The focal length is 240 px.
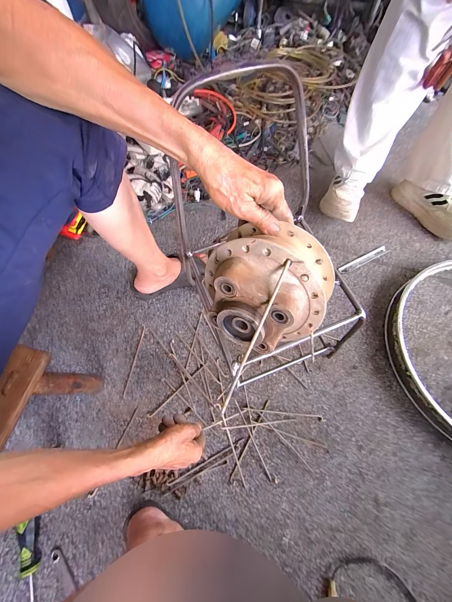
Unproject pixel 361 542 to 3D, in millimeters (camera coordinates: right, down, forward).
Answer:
(248, 446, 448)

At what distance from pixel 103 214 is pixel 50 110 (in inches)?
5.39

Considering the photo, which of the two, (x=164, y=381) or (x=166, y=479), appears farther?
(x=164, y=381)

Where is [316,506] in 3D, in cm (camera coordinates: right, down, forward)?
(17.3, 39.5, 46.8)

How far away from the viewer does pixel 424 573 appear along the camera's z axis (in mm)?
435

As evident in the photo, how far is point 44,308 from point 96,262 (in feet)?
0.578

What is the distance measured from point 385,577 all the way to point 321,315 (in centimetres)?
52.2

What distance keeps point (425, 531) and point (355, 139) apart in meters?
0.874

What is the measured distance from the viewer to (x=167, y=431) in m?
0.360

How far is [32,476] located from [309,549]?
48.6 centimetres

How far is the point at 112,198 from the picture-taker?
1.139ft

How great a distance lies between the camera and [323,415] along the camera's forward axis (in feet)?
1.752

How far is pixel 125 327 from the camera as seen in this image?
2.017 feet

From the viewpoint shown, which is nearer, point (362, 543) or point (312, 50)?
point (362, 543)

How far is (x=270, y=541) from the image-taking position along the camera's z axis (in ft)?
1.463

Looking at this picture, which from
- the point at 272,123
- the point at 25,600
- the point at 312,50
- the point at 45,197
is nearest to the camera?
the point at 45,197

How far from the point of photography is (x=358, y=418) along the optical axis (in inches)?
20.97

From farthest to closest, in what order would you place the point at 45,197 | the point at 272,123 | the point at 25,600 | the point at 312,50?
the point at 312,50, the point at 272,123, the point at 25,600, the point at 45,197

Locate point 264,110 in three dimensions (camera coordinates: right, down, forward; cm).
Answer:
(13.8, -69.8, 89.7)

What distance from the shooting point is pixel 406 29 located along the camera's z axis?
1.571 feet

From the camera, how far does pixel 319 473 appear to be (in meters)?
0.490

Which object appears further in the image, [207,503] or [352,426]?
[352,426]

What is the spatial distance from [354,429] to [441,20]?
2.612ft
